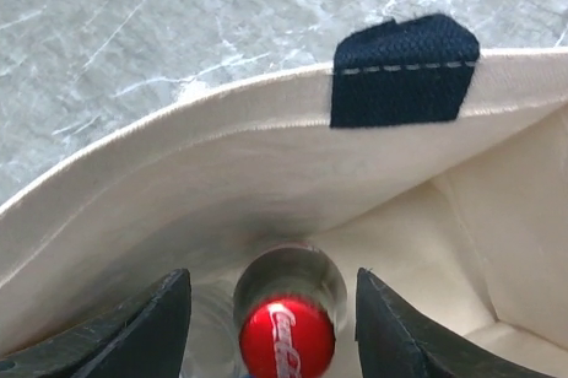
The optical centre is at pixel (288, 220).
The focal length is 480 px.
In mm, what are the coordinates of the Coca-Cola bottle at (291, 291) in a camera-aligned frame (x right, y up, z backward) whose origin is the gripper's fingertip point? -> (6, -2, 8)
